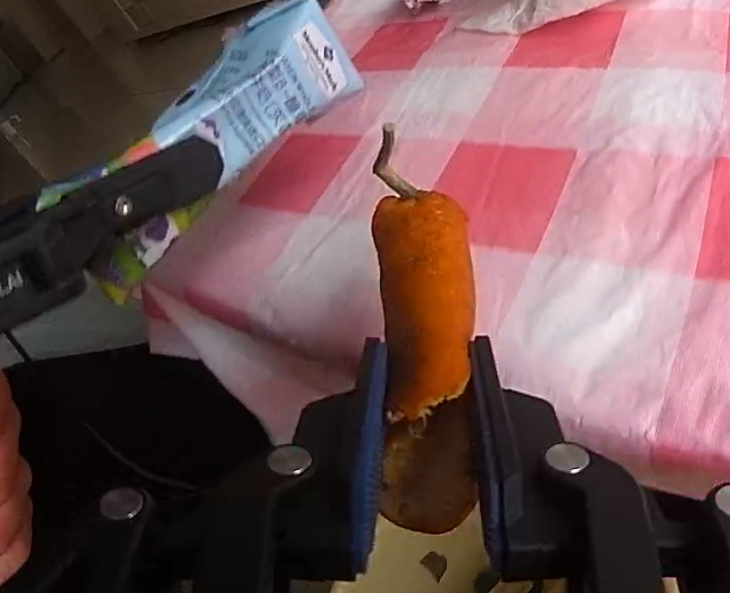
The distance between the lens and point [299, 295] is 226 millimeters.
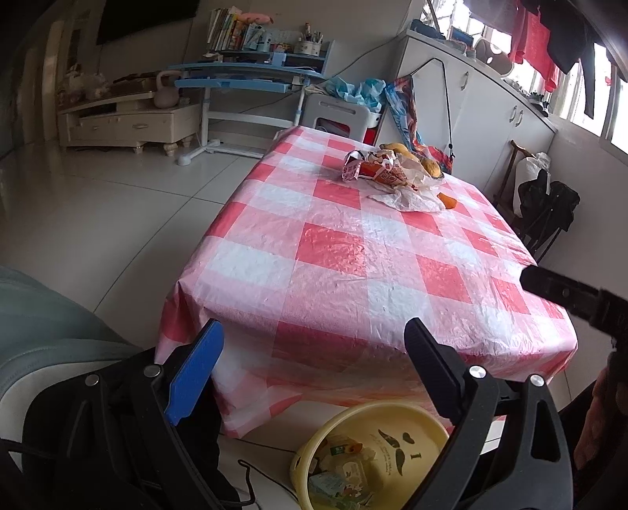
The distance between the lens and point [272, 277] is 159 millimeters.
